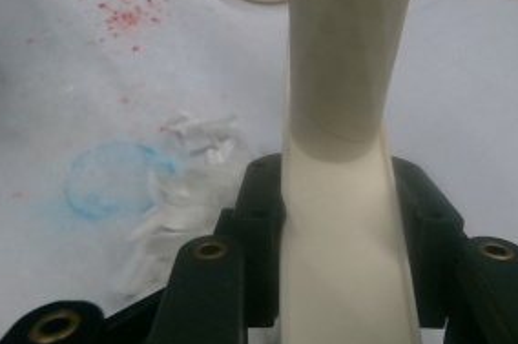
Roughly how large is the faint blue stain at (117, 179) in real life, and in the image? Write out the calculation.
Real span ≈ 4.8 cm
Edges: (65, 186), (173, 172)
Span in pixels = √((173 − 65)² + (186 − 172)²) = 109 px
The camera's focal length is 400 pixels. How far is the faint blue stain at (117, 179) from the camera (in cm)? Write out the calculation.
Depth = focal length × real span / span in pixels = 400 × 4.8 / 109 = 17.6 cm
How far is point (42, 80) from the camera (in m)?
0.213
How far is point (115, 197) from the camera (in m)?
0.179
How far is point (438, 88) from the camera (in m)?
0.268
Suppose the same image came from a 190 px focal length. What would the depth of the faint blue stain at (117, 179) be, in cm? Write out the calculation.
Depth = focal length × real span / span in pixels = 190 × 4.8 / 109 = 8.4 cm
